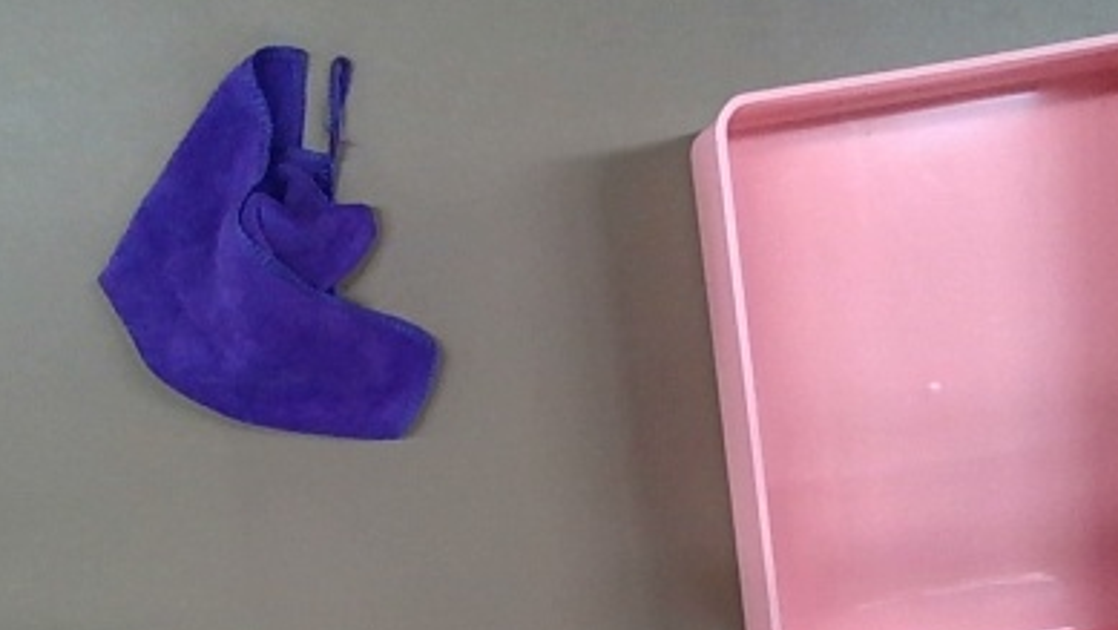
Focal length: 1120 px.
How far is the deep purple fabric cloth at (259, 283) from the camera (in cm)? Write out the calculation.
Real size ≈ 17.0 cm
Opposite edges: (204, 107), (305, 431)
Apparent size = sqrt((305 - 204)^2 + (431 - 107)^2) = 339 px
Depth = focal length * real size / apparent size = 1120 * 17.0 / 339 = 56.2 cm
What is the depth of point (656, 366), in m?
0.584
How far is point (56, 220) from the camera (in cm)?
56.9
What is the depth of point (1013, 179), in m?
0.563
